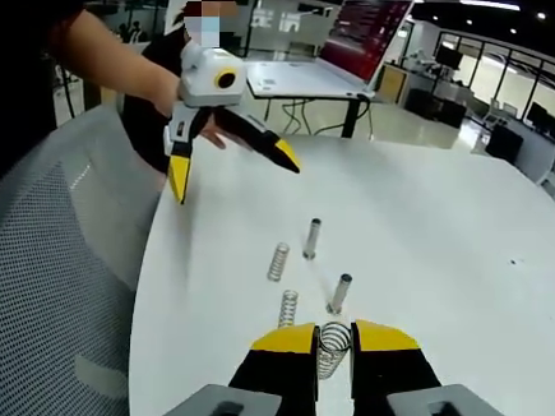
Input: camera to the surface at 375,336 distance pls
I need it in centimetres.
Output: 8.7 cm.
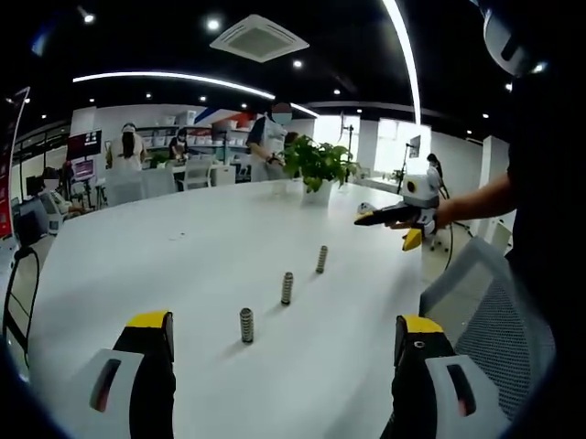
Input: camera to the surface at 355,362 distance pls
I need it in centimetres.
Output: 18.9 cm.
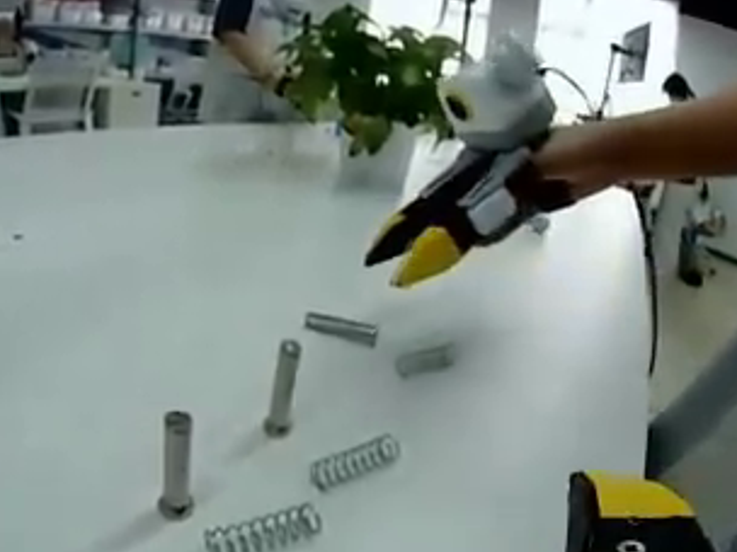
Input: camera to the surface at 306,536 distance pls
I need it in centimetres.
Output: 21.7 cm.
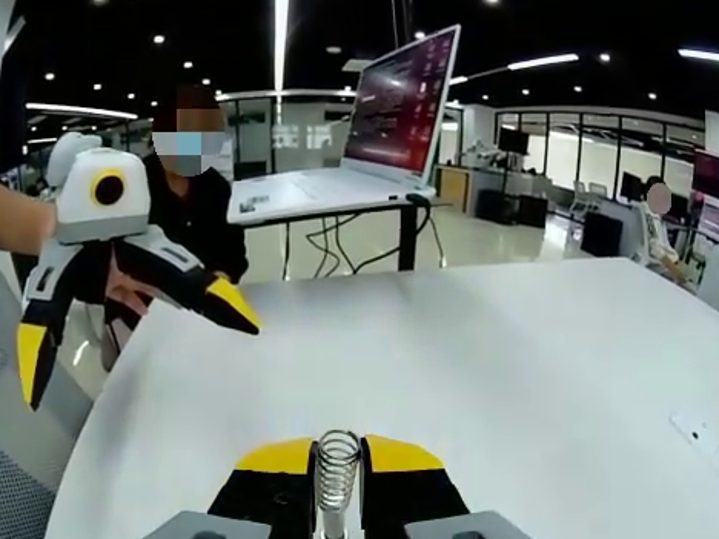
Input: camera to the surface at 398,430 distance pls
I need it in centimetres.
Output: 23.4 cm.
